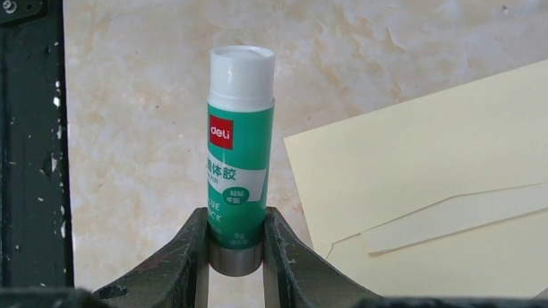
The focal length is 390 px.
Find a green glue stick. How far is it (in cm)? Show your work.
Position in the image: (238, 144)
Opposite edges: (207, 160), (269, 161)
Span in pixels = sqrt((269 - 207)^2 + (161 - 160)^2) = 62 px
True span: about 1.8 cm
Distance = focal length * true span / span in pixels = 390 * 1.8 / 62 = 11.3 cm
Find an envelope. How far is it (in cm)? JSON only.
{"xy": [452, 171], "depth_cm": 29.3}
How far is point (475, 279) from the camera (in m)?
0.276
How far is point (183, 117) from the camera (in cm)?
34.9
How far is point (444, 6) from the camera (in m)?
0.321
